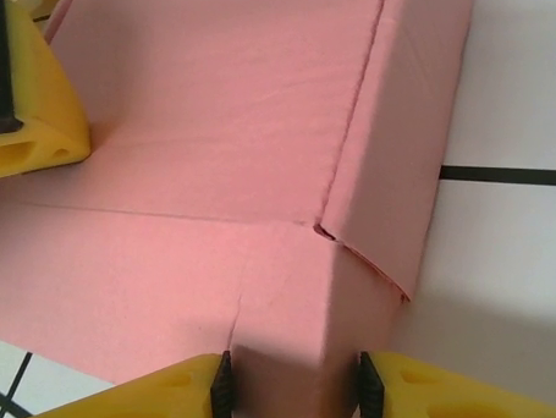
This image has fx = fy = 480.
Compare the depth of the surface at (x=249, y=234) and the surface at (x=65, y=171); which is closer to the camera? Looks like the surface at (x=249, y=234).
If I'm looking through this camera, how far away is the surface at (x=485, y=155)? It's roughly 11.7 centimetres from the lens.
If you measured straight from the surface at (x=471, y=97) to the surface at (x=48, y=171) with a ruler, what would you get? Looks like 12.1 centimetres.
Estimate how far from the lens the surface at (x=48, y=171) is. 14.2 centimetres from the camera.
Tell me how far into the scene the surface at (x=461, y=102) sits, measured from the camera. I'd say 12.7 centimetres.
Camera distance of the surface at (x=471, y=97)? 12.6 centimetres, roughly.
